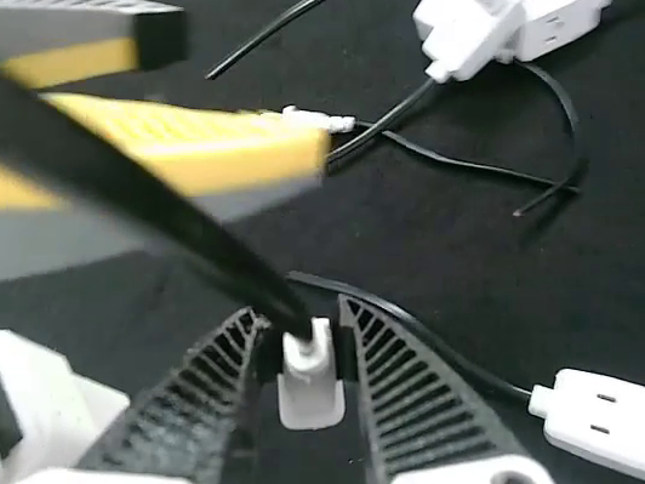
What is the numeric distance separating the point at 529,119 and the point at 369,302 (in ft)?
0.426

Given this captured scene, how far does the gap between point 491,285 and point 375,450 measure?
0.599ft

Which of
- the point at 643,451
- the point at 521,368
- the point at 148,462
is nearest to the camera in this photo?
the point at 148,462

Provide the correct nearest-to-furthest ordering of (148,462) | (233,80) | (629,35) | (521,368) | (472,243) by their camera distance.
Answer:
(148,462) < (521,368) < (472,243) < (629,35) < (233,80)

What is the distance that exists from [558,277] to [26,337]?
10.81 inches

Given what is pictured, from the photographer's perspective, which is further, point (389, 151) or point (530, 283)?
point (389, 151)

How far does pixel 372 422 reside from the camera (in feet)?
0.298

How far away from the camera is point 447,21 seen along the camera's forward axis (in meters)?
0.303

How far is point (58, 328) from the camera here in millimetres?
301

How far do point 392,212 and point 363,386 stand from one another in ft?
0.622

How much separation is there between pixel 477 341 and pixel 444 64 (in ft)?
0.480

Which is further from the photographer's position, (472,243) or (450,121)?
(450,121)

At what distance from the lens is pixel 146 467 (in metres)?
0.082

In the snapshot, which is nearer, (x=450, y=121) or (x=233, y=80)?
(x=450, y=121)

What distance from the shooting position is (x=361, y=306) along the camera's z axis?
0.405 feet

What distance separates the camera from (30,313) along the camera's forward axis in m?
0.310

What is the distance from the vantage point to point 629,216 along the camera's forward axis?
0.252 m

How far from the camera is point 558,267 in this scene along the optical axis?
0.819ft

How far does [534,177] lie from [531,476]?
217mm

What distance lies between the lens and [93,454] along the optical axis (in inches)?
3.28

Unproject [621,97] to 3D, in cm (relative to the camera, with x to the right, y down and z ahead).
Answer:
(15.4, -7.4, 28.1)

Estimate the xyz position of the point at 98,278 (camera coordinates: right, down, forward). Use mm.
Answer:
(-124, 20, 310)

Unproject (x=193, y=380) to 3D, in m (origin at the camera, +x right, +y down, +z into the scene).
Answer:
(-0.023, 0.025, 0.100)
